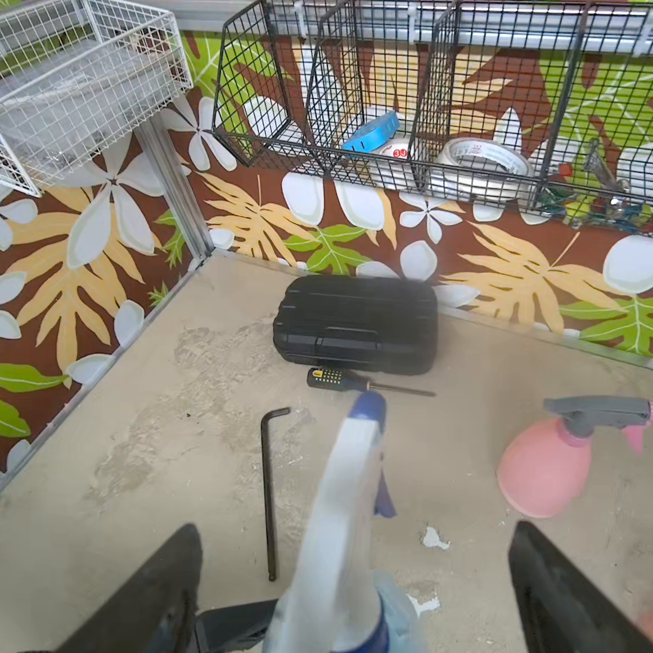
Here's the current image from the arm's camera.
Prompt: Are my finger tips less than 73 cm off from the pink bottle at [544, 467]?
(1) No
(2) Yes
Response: (2) Yes

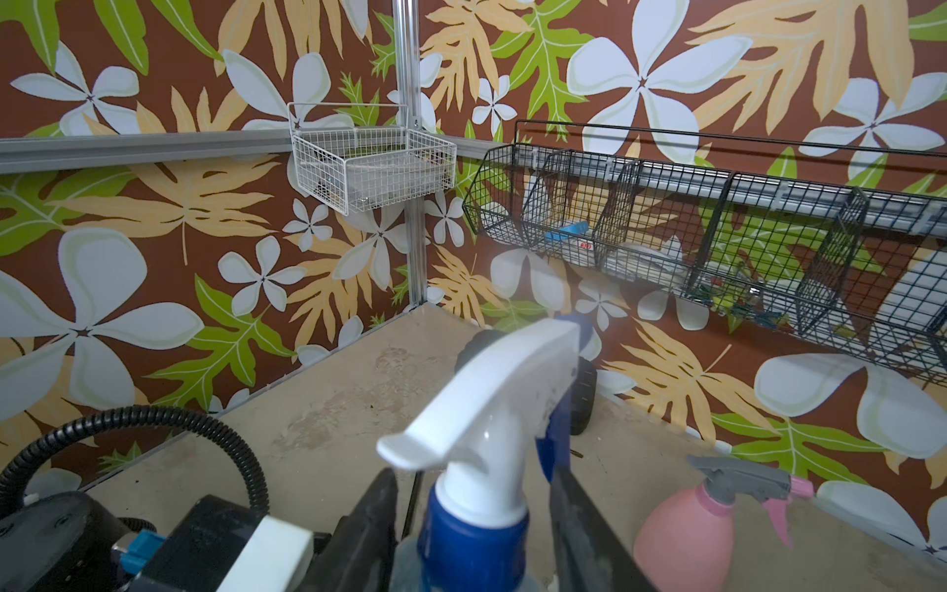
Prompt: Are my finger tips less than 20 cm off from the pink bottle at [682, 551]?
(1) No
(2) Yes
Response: (1) No

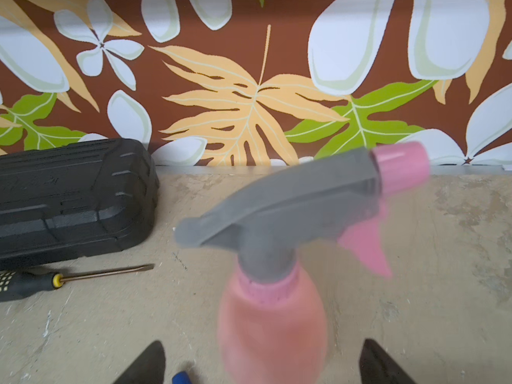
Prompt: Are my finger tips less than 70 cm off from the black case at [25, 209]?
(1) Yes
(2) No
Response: (1) Yes

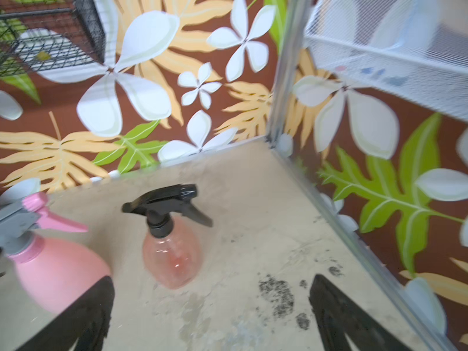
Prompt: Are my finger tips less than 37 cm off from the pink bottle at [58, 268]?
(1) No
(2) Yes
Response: (2) Yes

